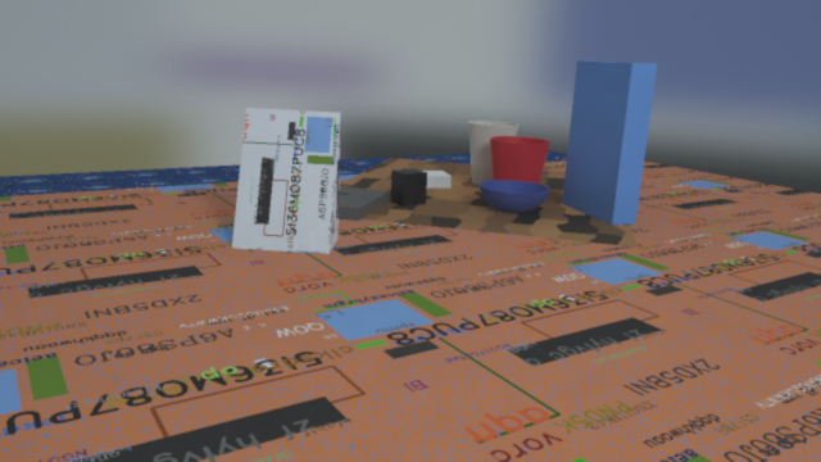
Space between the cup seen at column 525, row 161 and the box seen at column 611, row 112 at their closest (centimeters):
3.6
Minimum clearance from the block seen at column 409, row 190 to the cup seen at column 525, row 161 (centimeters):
13.0
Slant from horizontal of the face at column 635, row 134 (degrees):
90
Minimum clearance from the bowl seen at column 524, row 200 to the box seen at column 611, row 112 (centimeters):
4.6
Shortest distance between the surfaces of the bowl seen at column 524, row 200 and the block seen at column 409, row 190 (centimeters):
7.2
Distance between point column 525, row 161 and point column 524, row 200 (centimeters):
12.1
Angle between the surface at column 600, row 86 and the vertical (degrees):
0
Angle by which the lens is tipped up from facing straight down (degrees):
75
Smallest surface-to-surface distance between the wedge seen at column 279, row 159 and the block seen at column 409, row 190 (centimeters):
19.0
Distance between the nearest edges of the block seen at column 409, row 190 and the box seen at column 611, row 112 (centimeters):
20.7
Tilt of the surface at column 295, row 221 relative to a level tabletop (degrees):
67
